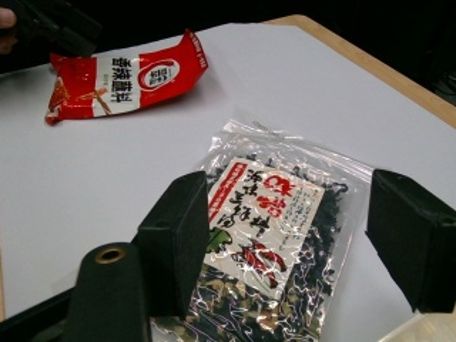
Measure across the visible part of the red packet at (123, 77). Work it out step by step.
Real size ≈ 20.2 cm
Edge pixels: (53, 90), (207, 62)
Size in the image = sqrt((207 - 53)^2 + (90 - 62)^2) = 157 px
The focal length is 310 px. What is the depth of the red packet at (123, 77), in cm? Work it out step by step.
Depth = focal length * real size / size in the image = 310 * 20.2 / 157 = 39.9 cm
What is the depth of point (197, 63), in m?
0.430
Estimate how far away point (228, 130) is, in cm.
37.5
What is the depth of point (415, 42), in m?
1.464
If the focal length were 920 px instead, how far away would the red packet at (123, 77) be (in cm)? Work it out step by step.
Depth = focal length * real size / size in the image = 920 * 20.2 / 157 = 118.4 cm
